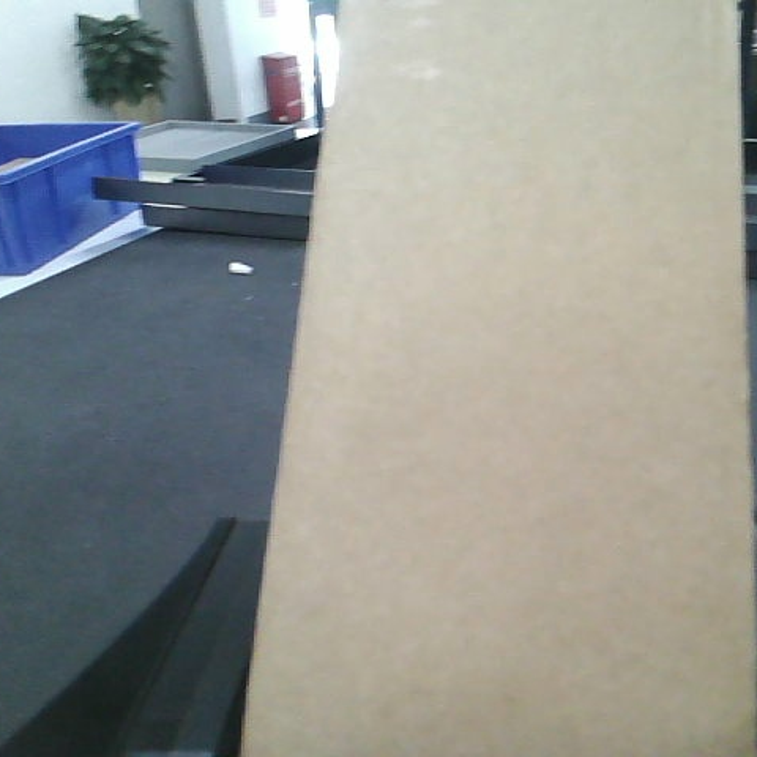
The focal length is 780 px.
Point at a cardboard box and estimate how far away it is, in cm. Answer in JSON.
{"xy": [514, 396], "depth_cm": 8.3}
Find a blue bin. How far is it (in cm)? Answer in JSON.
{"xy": [48, 190], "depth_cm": 122.3}
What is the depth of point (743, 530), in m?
0.080
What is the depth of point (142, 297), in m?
1.067
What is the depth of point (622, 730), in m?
0.076
